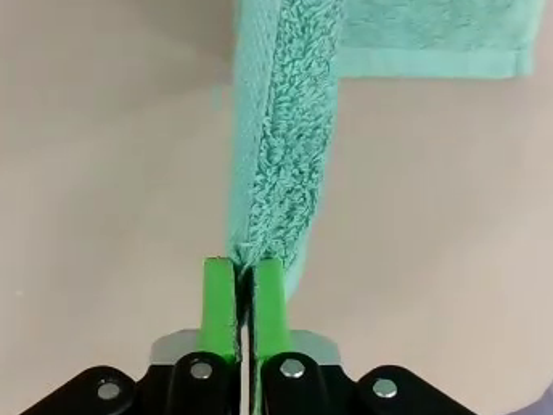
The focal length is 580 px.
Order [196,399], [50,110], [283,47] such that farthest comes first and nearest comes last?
[50,110] > [283,47] > [196,399]

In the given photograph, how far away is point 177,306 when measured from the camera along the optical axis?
1.228 ft

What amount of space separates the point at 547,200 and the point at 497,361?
0.185 metres

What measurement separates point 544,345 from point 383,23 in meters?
0.390

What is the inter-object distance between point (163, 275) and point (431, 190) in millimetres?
178

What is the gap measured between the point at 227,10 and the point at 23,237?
175mm

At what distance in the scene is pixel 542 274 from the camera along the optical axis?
45.6 cm

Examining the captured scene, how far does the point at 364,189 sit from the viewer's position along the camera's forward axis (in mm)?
354

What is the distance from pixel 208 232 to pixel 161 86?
0.321 ft

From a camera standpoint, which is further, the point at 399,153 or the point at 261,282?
the point at 399,153

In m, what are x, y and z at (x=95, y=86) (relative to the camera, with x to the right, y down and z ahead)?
(-0.090, -0.060, 0.277)

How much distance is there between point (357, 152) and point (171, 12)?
13.6cm

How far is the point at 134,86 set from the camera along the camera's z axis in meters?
0.282

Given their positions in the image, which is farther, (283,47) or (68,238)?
(68,238)

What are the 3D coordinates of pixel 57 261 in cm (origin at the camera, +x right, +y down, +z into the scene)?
(-13.0, 3.4, 33.2)

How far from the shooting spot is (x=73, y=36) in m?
0.259

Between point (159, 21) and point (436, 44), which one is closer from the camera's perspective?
point (159, 21)

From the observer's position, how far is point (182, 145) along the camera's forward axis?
0.308 metres

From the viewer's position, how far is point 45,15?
250 mm

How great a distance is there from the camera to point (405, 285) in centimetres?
41.5

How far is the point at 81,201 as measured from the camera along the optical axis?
31.3 centimetres

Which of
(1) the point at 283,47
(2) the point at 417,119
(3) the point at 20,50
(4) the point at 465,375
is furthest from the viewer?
(4) the point at 465,375

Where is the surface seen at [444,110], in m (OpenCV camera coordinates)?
(0.101, -0.056, 0.336)
